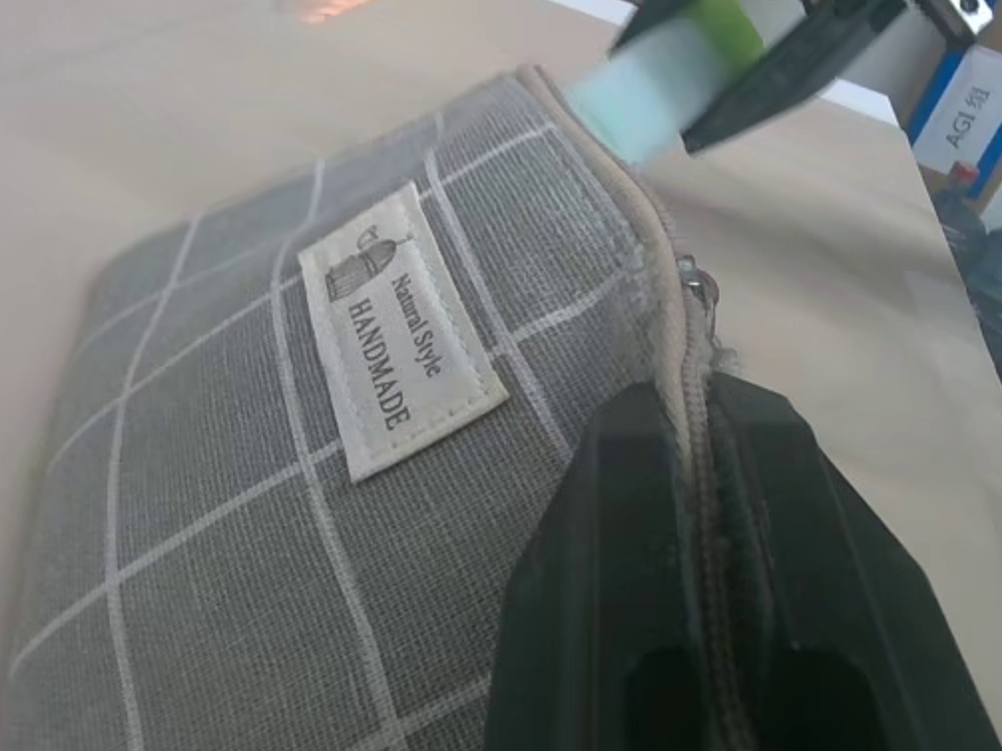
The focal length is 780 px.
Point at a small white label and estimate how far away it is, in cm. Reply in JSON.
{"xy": [405, 361], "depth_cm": 12.8}
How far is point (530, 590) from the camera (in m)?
0.065
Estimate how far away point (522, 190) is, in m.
0.142
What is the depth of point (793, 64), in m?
0.215
